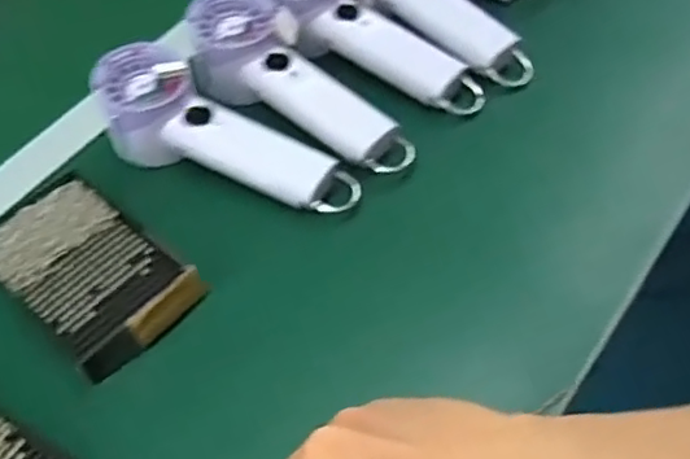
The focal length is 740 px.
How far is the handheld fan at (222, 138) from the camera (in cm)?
51.6
